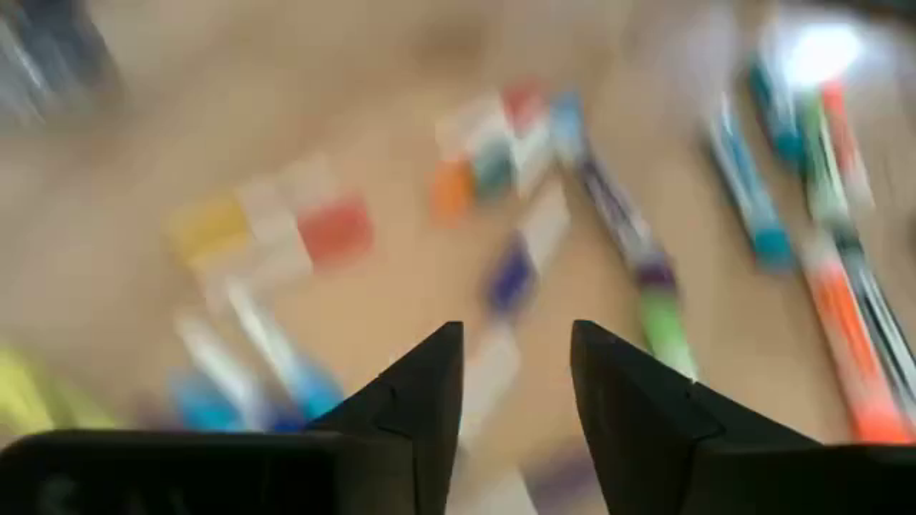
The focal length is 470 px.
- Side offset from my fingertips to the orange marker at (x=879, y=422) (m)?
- 0.189 m to the right
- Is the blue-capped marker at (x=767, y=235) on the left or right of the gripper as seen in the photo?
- right
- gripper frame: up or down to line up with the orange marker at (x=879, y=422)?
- down
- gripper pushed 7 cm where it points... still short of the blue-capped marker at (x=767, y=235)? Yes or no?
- yes
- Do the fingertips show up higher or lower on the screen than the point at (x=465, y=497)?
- higher
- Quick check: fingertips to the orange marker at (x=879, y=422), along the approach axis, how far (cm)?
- 8.4 cm
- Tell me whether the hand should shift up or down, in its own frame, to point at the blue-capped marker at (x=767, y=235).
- down
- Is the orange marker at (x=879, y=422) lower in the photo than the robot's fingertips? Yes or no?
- yes
